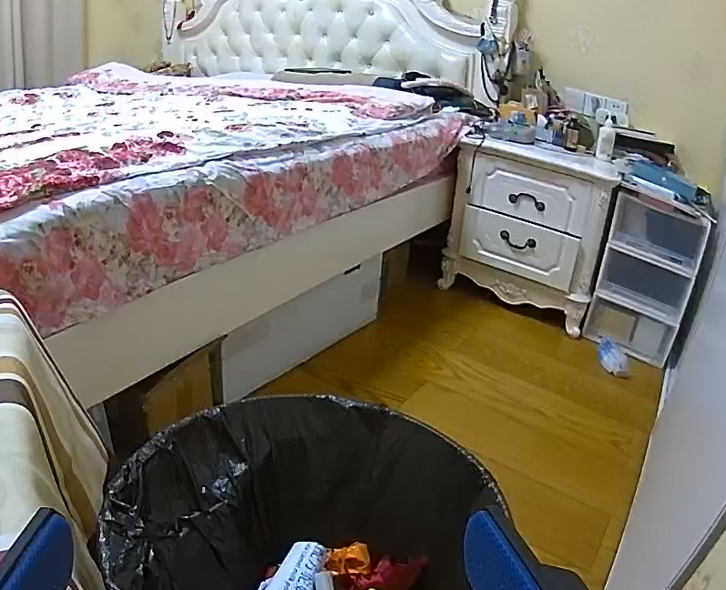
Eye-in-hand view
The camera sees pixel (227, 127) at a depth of 3.7 feet.
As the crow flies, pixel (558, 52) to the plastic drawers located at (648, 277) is 2.9 feet.
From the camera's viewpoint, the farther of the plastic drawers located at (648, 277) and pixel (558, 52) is pixel (558, 52).
